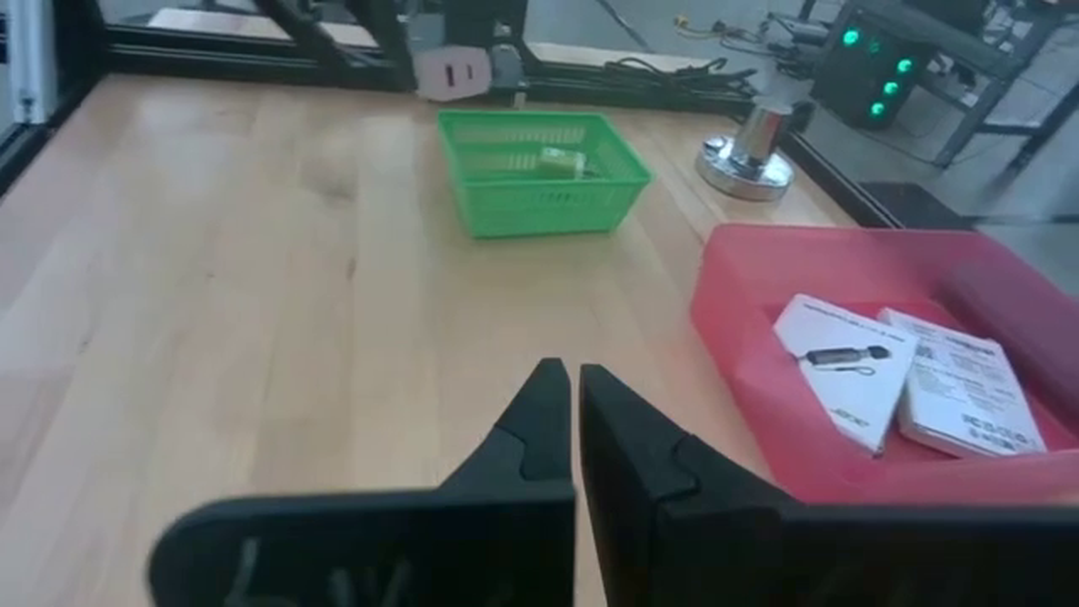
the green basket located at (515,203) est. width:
15.6 cm
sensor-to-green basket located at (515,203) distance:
40.3 cm
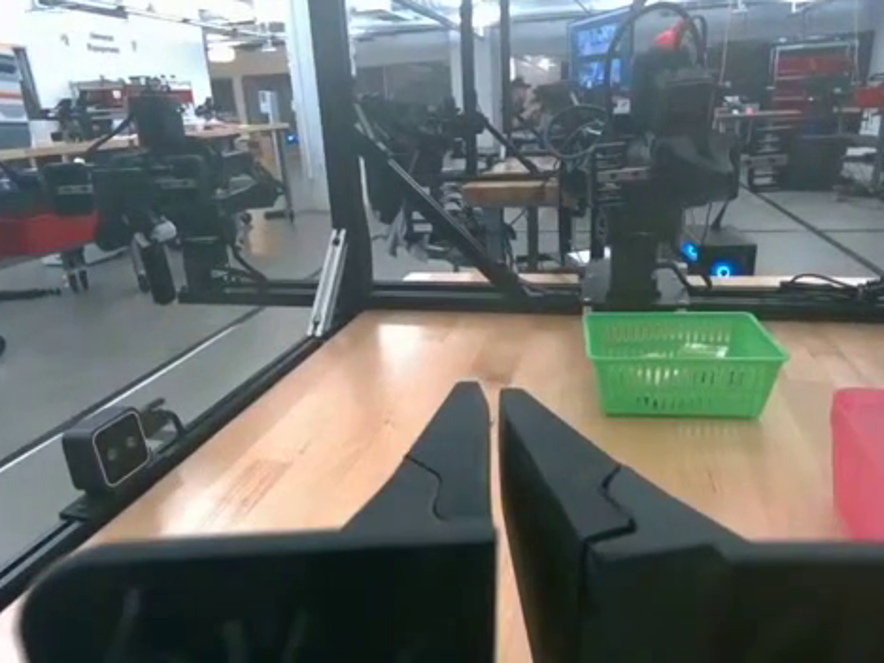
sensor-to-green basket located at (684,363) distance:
47.5 cm
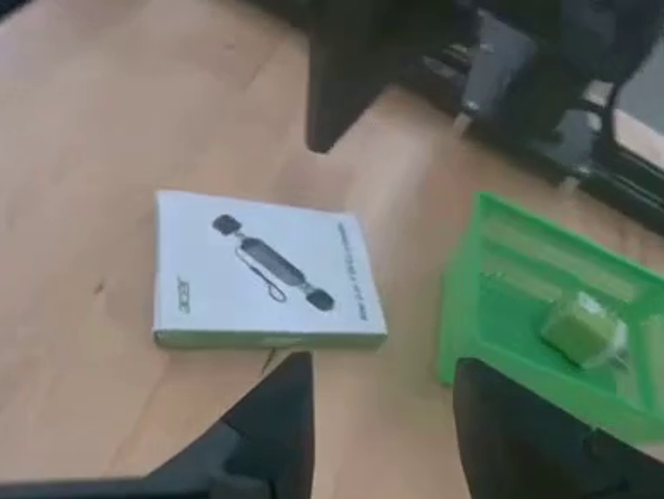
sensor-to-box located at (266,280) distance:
28.1 cm
